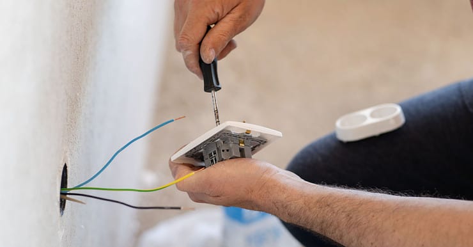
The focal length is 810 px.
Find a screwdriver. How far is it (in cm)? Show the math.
Pixel: (210, 82)
Endpoints: (208, 27), (218, 124)
Size in the image = √((218 - 208)² + (124 - 27)²) = 98 px
Actual size ≈ 14.2 cm
Distance from the camera = focal length · actual size / size in the image = 810 · 14.2 / 98 = 117.4 cm
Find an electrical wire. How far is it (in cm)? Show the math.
Pixel: (136, 190)
Endpoints: (61, 190), (204, 168)
Size in the image = √((204 - 61)² + (190 - 168)²) = 145 px
Actual size ≈ 17.7 cm
Distance from the camera = focal length · actual size / size in the image = 810 · 17.7 / 145 = 98.9 cm
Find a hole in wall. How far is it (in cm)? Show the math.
Pixel: (63, 186)
Endpoints: (61, 215), (64, 163)
Size in the image = √((64 - 61)² + (215 - 163)²) = 52 px
Actual size ≈ 6.2 cm
Distance from the camera = focal length · actual size / size in the image = 810 · 6.2 / 52 = 96.6 cm
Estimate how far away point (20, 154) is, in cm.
77.2
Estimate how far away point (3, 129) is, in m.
0.743
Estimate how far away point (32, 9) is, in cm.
78.2
